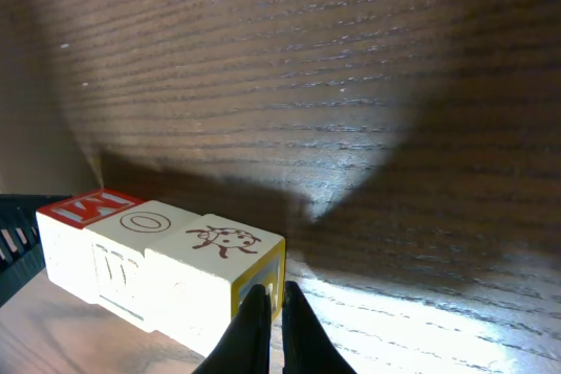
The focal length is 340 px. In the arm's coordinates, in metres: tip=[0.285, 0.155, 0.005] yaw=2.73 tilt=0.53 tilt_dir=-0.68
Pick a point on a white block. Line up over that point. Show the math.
White block: at (220, 256)
Where the gripper would land: (294, 281)
Error right in the image ≈ -0.015 m
Error up in the image ≈ 0.013 m
Image right, in the arm's axes = (cos(yaw), sin(yaw)) = (cos(2.73), sin(2.73)) = (-0.916, 0.400)
Image up, in the arm's axes = (-sin(yaw), cos(yaw)) = (-0.400, -0.916)
Move = error right × image right + error up × image up = -0.015 × (-0.916, 0.400) + 0.013 × (-0.400, -0.916) = (0.009, -0.018) m
New position = tip + move = (0.285, 0.155) + (0.009, -0.018) = (0.294, 0.137) m
Distance to move = √(0.009² + (-0.018)²) = 0.02012 m
Lined up already (within 0.02 m)? 0.02012 ≥ 0.02, so no
